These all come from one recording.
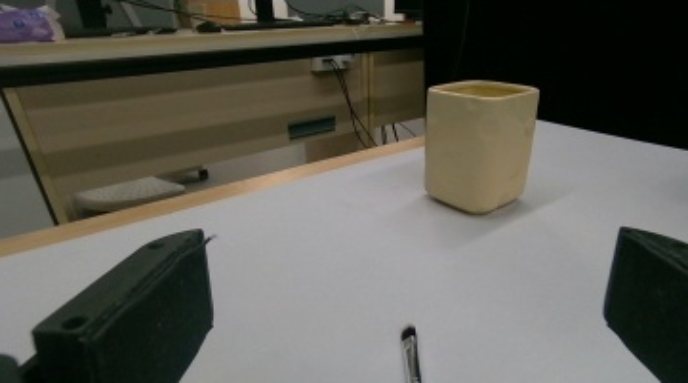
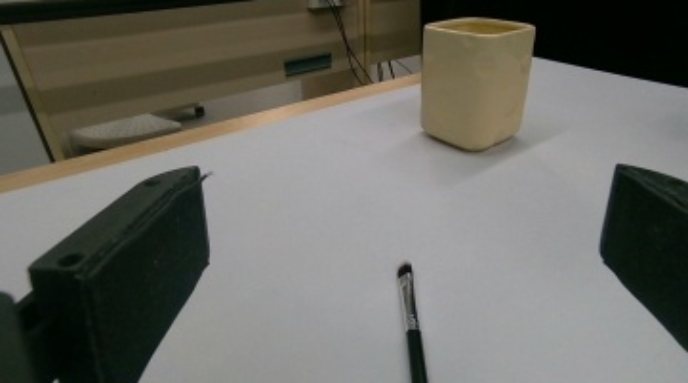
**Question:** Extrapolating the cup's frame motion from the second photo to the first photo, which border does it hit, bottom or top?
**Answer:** bottom

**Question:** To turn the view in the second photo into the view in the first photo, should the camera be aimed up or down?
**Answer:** up

